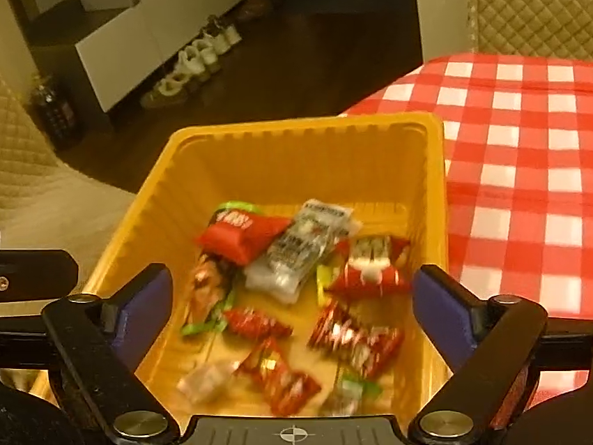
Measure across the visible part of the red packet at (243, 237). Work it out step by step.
True size ≈ 4.1 cm
Opposite edges: (238, 268), (248, 211)
Apparent size = √((248 - 238)² + (268 - 211)²) = 58 px
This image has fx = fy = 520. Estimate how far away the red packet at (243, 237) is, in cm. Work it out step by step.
Distance = focal length × true size / apparent size = 520 × 4.1 / 58 = 36.8 cm
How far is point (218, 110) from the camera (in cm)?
211.4
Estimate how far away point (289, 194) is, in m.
0.42
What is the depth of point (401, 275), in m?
0.30
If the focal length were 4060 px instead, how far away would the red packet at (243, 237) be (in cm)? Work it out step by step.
Distance = focal length × true size / apparent size = 4060 × 4.1 / 58 = 287.0 cm
